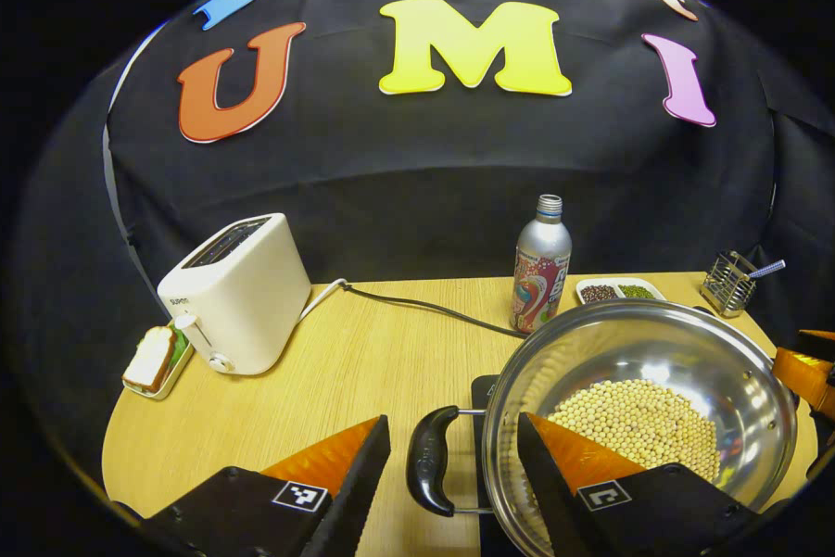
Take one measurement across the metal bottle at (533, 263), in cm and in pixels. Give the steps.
Real span: about 5.9 cm
Opposite edges: (515, 261), (568, 267)
Span in the image = sqrt((568 - 515)^2 + (267 - 261)^2) = 53 px
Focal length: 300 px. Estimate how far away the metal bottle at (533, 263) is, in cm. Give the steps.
Depth = focal length * real span / span in the image = 300 * 5.9 / 53 = 33.4 cm
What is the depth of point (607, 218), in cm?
55.3
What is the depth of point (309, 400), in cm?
28.2
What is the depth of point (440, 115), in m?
0.42
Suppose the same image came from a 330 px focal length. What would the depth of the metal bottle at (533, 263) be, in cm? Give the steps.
Depth = focal length * real span / span in the image = 330 * 5.9 / 53 = 36.7 cm
